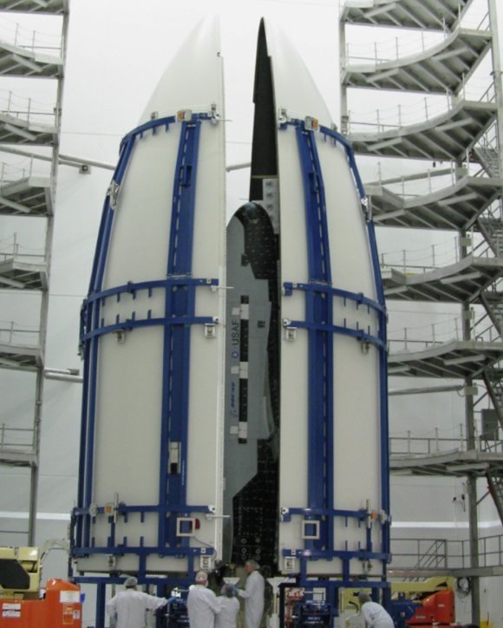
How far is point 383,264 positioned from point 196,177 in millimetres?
11643

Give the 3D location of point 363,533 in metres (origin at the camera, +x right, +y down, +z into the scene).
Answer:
(1.60, 3.12, 13.02)

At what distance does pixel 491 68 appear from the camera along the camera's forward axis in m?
27.2

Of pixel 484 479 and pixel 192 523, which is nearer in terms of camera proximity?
pixel 192 523

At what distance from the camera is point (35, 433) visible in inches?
885

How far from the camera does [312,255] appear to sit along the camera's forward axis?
13.5 meters

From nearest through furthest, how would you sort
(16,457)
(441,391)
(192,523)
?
(192,523), (16,457), (441,391)

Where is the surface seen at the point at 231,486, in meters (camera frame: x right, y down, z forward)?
(-0.30, 2.57, 13.65)

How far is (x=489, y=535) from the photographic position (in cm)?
2492

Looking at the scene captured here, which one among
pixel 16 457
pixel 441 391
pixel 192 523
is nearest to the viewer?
pixel 192 523

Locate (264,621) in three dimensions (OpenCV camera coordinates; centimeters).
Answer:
(20, 448, 1330)

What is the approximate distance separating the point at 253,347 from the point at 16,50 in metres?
13.7

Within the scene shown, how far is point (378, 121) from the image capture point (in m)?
25.8

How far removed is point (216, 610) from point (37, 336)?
47.3 feet

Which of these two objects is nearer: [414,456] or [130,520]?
[130,520]

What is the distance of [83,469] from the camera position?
1379cm

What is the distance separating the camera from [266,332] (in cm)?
1419

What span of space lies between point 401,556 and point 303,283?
13.1 meters

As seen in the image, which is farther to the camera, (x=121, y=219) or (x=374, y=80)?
(x=374, y=80)

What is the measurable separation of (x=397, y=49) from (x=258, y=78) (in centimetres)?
1129

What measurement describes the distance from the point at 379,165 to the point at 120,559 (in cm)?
1592

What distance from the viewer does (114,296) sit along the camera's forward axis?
45.4 feet

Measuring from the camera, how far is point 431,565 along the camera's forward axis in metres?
24.2
